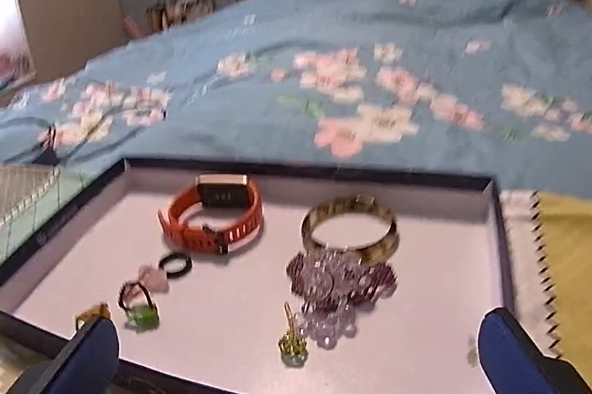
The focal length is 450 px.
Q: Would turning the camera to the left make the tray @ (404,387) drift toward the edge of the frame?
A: yes
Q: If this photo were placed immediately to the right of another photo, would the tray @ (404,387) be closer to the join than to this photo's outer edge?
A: no
